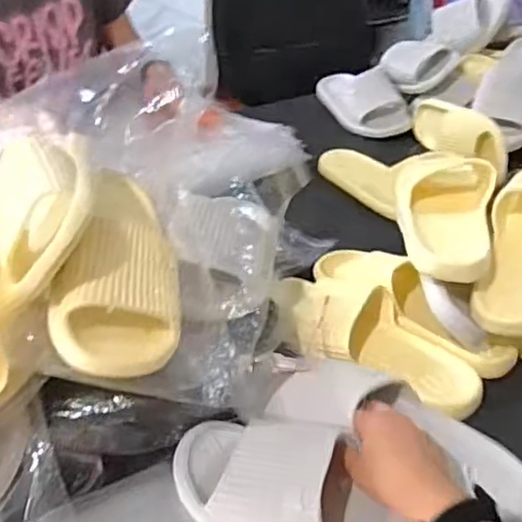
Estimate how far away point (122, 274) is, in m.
0.489
